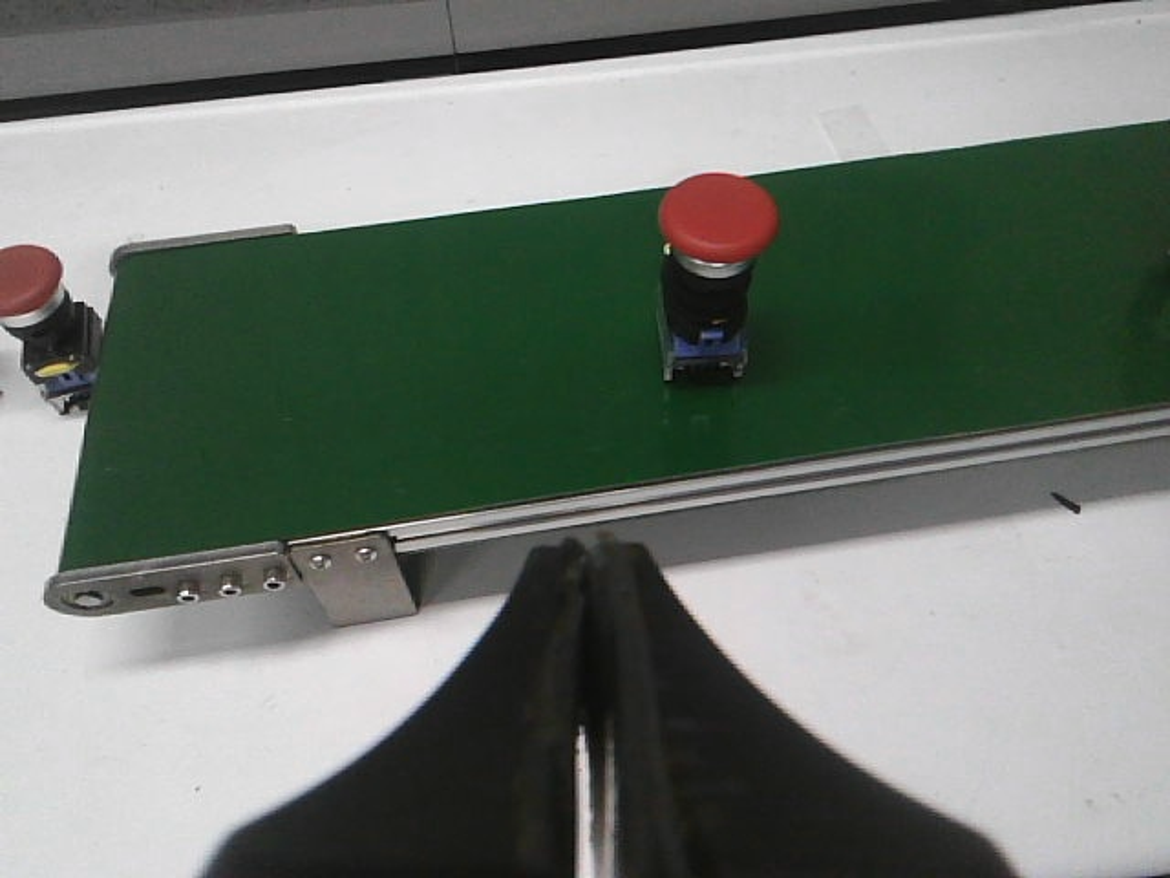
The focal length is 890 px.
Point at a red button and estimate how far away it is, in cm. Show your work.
Position in the image: (717, 218)
Edges: (659, 217), (779, 217)
Span in the image = 779 − 659 = 120 px
True span ≈ 3.8 cm
Depth = focal length × true span ÷ span in the image = 890 × 3.8 ÷ 120 = 28.2 cm
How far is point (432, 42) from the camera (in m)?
0.55
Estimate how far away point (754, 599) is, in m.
0.36
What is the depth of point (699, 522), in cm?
38.4
